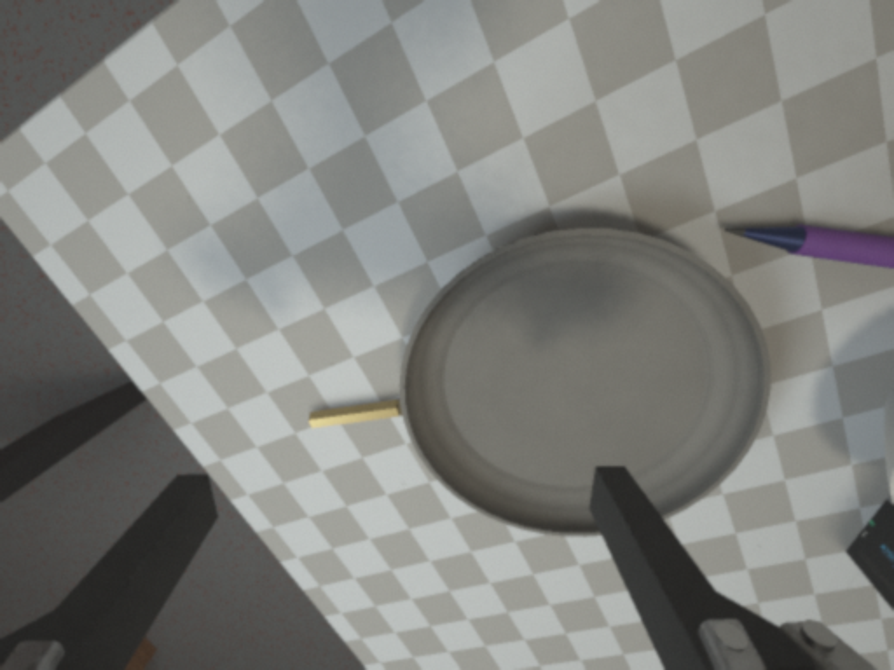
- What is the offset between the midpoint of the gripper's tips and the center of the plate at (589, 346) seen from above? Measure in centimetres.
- 5.6 cm
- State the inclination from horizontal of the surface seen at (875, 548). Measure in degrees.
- 90°
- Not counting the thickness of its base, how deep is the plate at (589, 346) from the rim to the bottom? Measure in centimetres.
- 1.5 cm
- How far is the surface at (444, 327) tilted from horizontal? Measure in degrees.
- 30°
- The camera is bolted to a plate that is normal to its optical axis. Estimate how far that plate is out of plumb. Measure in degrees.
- 65°
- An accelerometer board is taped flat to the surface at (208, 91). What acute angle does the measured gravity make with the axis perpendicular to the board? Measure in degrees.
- 0°
